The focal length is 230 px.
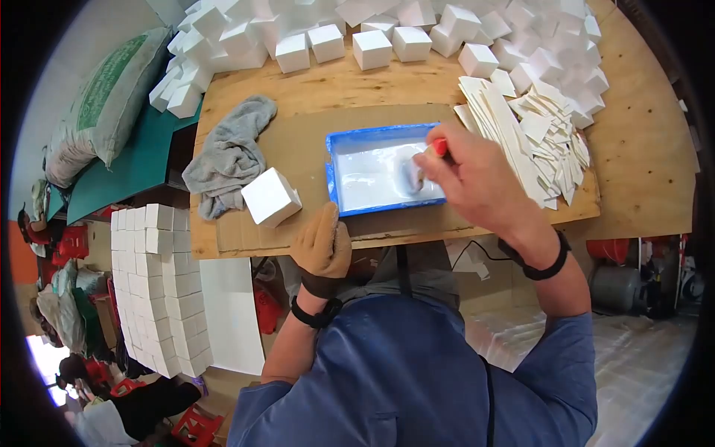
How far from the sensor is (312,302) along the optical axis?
39.6 centimetres

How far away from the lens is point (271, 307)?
40.46 inches

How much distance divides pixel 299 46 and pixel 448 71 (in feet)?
1.133

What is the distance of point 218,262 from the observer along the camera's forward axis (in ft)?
2.004

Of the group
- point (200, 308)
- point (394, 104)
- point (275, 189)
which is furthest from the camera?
point (200, 308)

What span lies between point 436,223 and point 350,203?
15.2 cm

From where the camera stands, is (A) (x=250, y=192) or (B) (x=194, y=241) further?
(B) (x=194, y=241)

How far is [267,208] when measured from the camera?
32.8 centimetres

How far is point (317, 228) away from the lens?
1.076ft

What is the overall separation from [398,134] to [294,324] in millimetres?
383

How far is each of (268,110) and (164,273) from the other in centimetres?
57.7

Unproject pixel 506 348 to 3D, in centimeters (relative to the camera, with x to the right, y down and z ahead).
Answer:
(59.9, 50.8, 70.1)

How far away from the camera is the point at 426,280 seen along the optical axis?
53.2cm

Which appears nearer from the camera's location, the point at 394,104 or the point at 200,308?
the point at 394,104

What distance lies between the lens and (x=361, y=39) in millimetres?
359

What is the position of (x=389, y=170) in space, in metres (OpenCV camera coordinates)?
(0.047, -0.090, 0.374)

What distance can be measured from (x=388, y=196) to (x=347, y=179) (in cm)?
7.3

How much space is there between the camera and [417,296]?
1.688ft

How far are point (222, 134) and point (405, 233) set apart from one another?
1.273 feet

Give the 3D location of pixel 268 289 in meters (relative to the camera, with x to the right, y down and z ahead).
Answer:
(-0.457, 0.323, 1.045)

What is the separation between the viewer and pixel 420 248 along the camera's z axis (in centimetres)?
56.7

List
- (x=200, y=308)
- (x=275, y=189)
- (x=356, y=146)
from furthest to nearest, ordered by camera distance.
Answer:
(x=200, y=308) > (x=356, y=146) > (x=275, y=189)
